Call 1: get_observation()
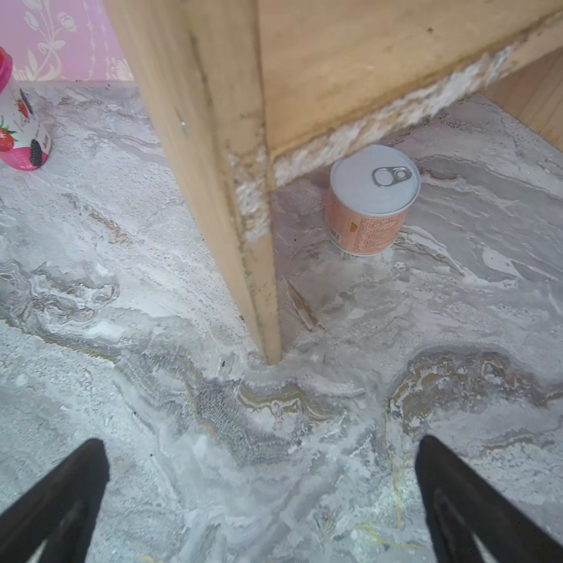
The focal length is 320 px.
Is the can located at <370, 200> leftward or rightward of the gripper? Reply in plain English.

The can located at <370, 200>? right.

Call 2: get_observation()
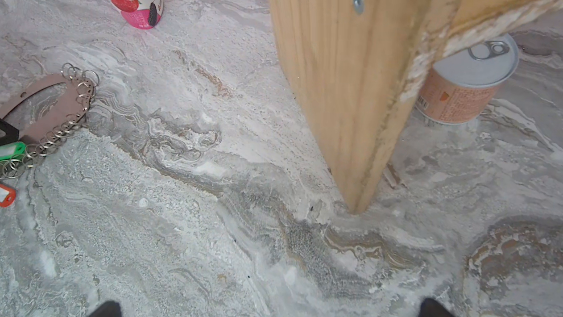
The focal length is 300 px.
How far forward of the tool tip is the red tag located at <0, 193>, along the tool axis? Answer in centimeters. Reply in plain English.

Something like 24.4 centimeters.

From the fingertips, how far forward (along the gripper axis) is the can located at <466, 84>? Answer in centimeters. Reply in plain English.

Estimated 19.3 centimeters.

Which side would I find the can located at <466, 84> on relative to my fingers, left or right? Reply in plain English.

For the can located at <466, 84>, it's right.

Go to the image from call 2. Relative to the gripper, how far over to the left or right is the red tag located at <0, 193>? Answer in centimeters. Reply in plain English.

Best guess: 32.2 centimeters left.

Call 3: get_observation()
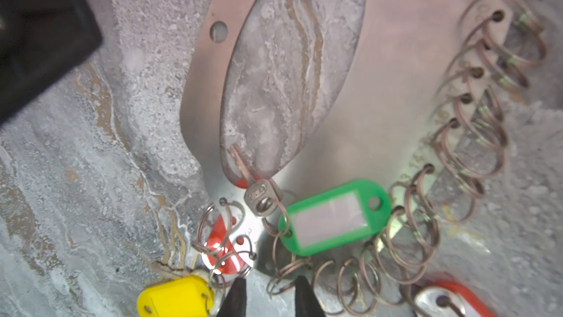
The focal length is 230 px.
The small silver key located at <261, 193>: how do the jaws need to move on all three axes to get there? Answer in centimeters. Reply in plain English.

0.2 centimeters left, 2.5 centimeters up and 2.9 centimeters forward, relative to the hand.

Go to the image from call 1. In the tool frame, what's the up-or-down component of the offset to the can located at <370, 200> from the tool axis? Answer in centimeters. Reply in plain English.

Moving 2.0 centimeters up aligns it.

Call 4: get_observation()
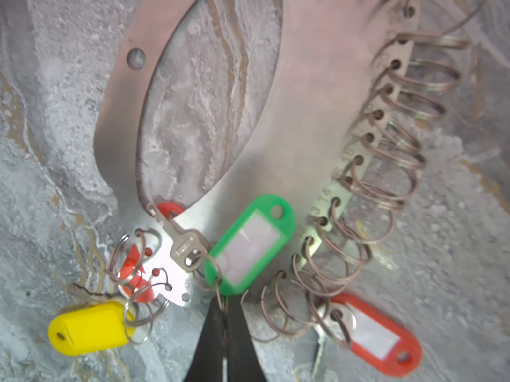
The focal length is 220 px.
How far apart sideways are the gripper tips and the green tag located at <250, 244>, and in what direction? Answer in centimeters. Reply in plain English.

1.3 centimeters right, approximately.

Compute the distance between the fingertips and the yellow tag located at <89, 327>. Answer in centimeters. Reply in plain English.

roughly 7.1 centimeters

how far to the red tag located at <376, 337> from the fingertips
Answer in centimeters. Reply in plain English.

7.2 centimeters in a straight line.

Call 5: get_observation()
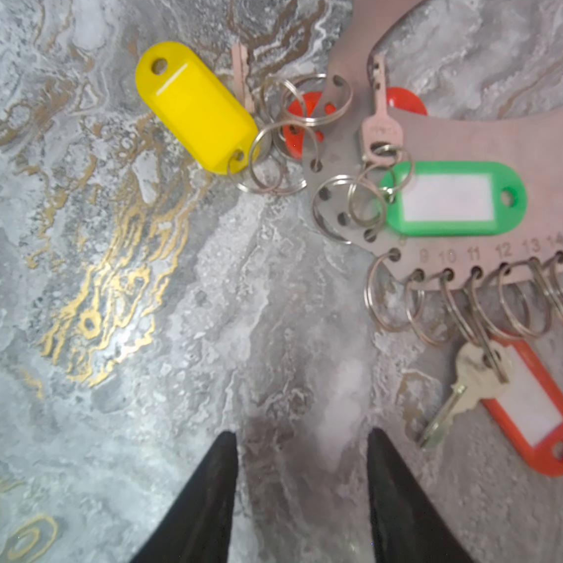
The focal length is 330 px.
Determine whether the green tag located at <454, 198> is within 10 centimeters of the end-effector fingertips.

yes

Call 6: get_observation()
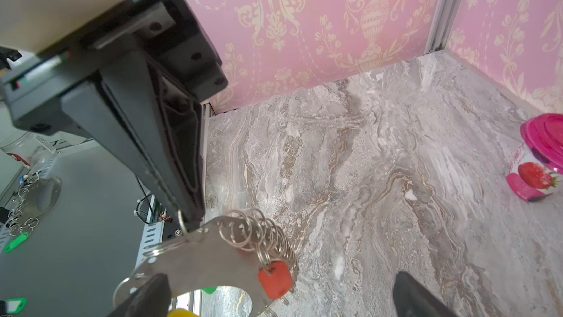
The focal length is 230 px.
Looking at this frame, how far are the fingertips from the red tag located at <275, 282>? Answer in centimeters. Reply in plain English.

Close to 7.6 centimeters.

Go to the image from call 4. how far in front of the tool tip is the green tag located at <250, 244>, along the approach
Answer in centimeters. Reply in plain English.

Close to 1.2 centimeters.

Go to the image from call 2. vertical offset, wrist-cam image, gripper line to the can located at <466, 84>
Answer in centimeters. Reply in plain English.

Approximately 1.3 centimeters up.

